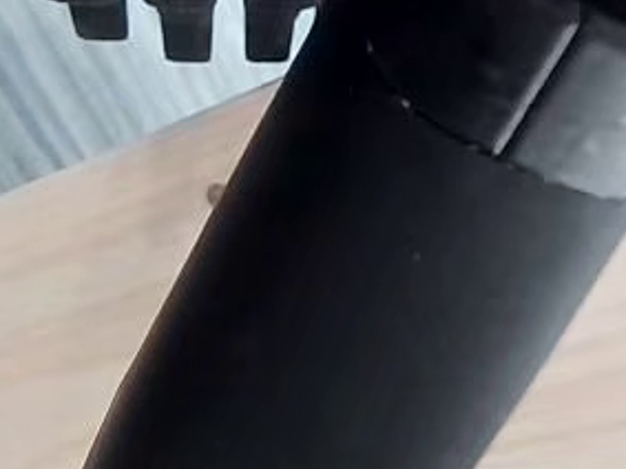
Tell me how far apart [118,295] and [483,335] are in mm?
201

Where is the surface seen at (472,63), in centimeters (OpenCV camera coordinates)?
(1.1, -1.2, 4.7)

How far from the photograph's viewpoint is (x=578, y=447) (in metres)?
0.21

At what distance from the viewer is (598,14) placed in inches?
1.76

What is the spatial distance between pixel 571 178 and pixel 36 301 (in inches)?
9.06

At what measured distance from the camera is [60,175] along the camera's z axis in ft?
0.74

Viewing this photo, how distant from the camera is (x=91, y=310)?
0.24 m

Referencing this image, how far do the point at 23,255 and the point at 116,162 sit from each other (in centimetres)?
5.3

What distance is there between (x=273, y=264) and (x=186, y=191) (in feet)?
0.56

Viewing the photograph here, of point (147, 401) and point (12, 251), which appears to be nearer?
point (147, 401)

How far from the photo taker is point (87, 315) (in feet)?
0.79

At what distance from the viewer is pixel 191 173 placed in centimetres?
21.5

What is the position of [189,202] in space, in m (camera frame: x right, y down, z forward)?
(-0.042, -0.011, 0.218)

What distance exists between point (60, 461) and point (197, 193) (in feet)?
0.41

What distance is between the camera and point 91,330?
0.791ft

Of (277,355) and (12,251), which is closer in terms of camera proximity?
(277,355)

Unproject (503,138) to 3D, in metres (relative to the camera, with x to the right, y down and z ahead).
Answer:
(0.013, -0.007, 0.047)

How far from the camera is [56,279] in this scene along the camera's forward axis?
23.8 centimetres

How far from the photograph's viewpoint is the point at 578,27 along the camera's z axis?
0.04 metres
